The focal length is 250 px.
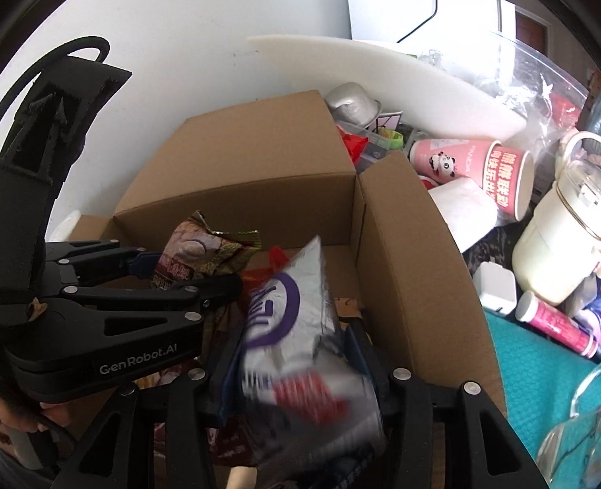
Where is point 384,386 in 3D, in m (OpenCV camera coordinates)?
(0.028, 0.046, 0.067)

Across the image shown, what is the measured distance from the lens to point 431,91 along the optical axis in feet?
0.72

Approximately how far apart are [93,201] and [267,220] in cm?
30.2

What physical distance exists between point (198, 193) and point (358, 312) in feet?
0.54

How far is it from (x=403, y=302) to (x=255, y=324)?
70mm

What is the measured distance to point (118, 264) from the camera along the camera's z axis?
0.13m

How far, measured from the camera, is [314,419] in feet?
0.21

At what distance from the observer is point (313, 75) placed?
0.31 metres

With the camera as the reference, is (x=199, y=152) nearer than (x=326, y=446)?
No

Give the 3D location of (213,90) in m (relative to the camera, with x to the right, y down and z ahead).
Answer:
(-0.170, -0.308, 0.393)

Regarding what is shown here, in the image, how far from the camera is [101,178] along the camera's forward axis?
0.28 metres

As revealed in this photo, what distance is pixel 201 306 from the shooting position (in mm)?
114

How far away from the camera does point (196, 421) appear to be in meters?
0.05

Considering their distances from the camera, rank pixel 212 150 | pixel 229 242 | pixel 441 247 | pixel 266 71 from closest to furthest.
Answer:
1. pixel 441 247
2. pixel 229 242
3. pixel 212 150
4. pixel 266 71

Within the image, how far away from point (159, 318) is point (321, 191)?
15.1 centimetres

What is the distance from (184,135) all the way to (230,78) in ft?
0.76

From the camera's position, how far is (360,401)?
6.3 cm

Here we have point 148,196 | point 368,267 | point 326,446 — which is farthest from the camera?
point 148,196

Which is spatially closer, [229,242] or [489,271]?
[229,242]

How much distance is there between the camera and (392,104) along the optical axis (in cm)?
30.5

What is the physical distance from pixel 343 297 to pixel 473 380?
0.15m

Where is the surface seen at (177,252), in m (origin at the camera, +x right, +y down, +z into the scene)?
(-0.072, 0.003, 0.131)

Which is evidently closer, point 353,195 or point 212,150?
point 353,195
